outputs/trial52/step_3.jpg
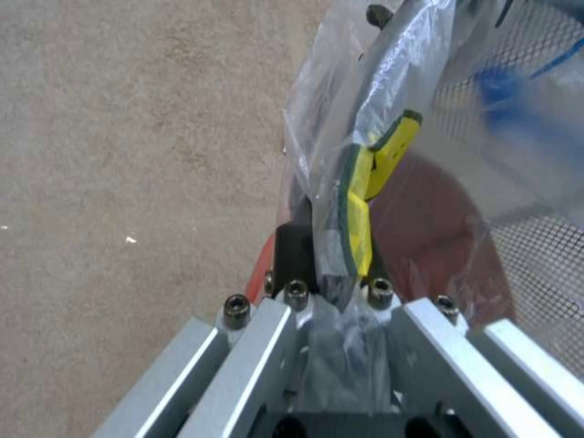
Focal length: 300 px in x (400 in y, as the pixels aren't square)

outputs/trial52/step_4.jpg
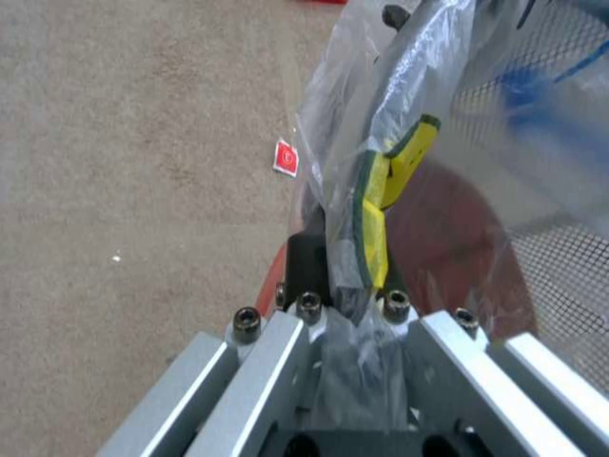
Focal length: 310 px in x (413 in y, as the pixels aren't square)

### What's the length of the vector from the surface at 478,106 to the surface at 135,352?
~41.4cm

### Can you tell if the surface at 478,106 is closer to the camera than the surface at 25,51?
yes

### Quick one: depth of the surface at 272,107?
~61.1cm

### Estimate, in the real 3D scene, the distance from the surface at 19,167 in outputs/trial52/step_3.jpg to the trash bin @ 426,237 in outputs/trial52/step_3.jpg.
~50.5cm

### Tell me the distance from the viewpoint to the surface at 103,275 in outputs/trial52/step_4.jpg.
~40.8cm

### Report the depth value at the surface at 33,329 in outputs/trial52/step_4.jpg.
~36.4cm

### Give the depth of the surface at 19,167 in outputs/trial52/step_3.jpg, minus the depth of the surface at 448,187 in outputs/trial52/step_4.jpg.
19.3cm

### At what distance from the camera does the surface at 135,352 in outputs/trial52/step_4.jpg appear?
~38.9cm

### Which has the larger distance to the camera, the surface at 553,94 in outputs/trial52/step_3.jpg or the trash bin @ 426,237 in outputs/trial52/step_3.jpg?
the trash bin @ 426,237 in outputs/trial52/step_3.jpg

